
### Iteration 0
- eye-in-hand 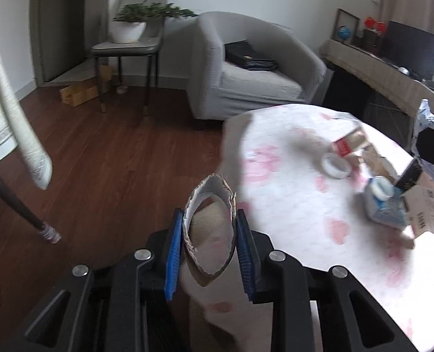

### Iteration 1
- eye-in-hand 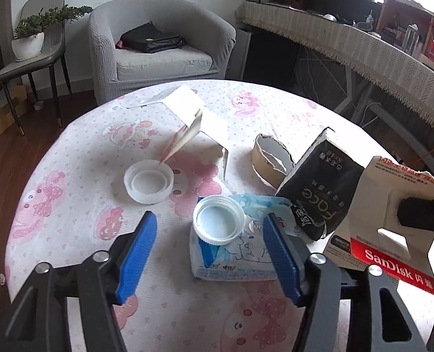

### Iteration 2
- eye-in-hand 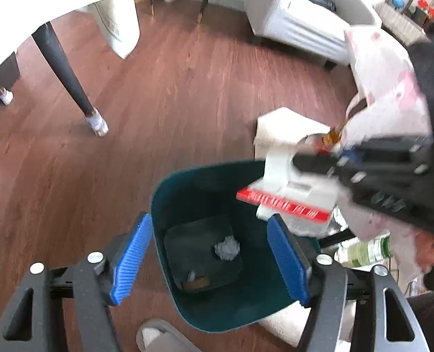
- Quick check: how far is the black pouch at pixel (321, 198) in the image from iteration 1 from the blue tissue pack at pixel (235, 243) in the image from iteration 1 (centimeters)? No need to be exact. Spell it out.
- Six centimetres.
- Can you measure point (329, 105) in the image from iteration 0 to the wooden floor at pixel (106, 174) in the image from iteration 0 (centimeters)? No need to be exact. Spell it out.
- One hundred fifty-nine centimetres.
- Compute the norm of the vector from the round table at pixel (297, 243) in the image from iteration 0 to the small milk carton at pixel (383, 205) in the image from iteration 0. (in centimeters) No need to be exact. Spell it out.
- Thirteen centimetres.
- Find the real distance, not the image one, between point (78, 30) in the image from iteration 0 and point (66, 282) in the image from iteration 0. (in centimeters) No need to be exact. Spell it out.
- Two hundred eighty-two centimetres.
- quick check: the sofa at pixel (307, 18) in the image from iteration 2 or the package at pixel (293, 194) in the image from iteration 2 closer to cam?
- The package.
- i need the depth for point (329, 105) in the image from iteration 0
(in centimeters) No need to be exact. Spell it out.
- One hundred forty-four centimetres.
